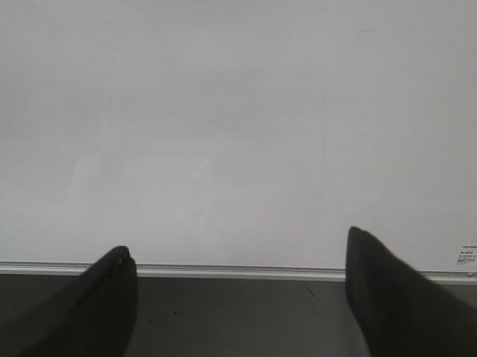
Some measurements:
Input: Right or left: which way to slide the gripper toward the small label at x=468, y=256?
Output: Right.
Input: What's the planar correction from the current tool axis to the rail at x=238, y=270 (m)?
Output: 0.002m to the left; 0.172m down.
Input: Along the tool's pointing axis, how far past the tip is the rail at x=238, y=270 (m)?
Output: About 0.239m.
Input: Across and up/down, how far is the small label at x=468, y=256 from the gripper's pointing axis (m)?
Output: 0.237m to the right; 0.149m down.
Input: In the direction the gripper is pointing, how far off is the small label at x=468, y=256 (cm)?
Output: About 23.3cm.
